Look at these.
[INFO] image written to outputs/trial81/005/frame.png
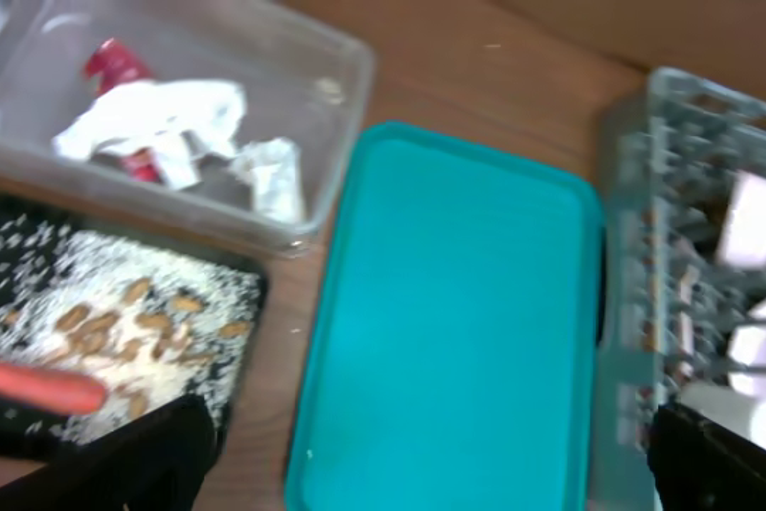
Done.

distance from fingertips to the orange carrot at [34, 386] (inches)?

15.9 inches

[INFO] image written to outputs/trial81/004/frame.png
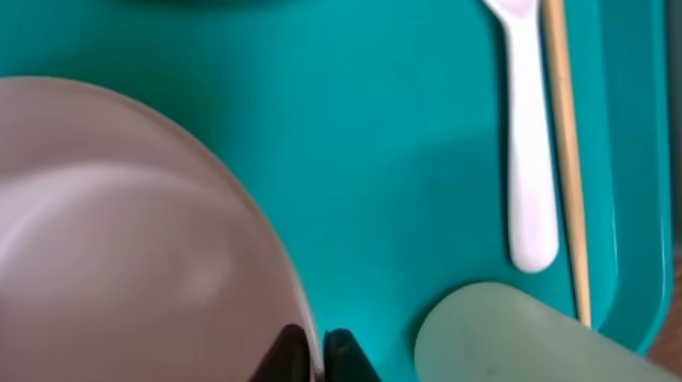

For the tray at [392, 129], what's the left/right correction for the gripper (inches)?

right 1.1 inches

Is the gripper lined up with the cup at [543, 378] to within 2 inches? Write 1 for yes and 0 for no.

0

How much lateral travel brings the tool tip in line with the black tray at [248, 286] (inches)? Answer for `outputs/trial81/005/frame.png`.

left 6.8 inches

